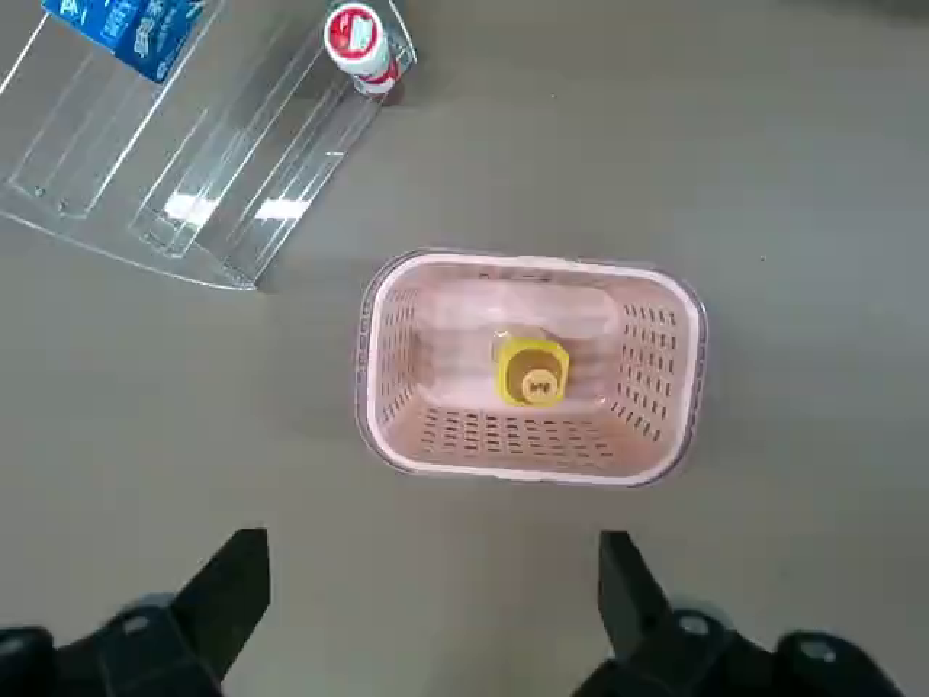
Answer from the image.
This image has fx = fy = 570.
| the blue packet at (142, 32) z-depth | 15.0 inches. |
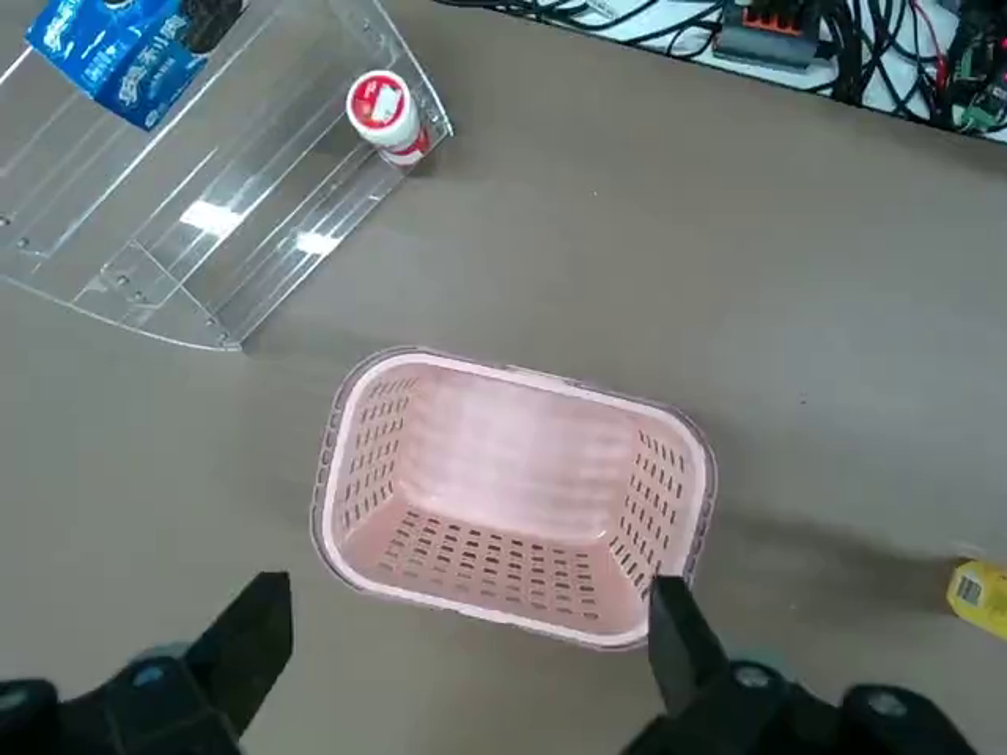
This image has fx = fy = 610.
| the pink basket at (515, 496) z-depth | 25.2 inches. |
